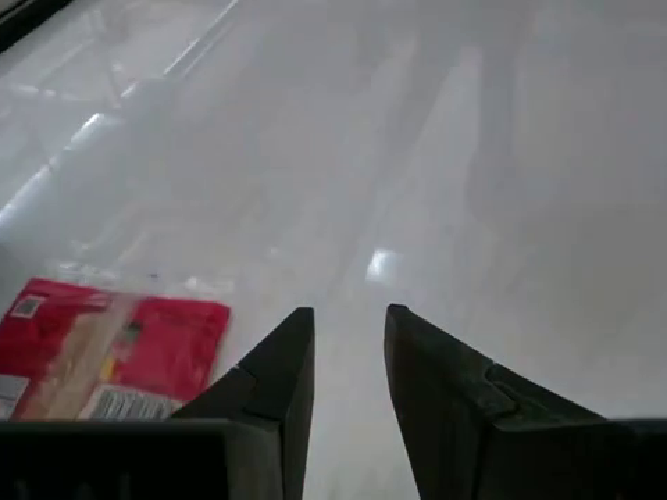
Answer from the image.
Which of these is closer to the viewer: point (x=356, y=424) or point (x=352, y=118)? point (x=356, y=424)
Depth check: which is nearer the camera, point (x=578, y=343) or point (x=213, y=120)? point (x=578, y=343)
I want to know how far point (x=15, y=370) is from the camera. about 178 mm
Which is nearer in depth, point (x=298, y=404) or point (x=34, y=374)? point (x=298, y=404)
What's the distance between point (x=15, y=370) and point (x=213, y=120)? about 188 mm
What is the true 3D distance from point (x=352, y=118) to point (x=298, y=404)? about 247 mm
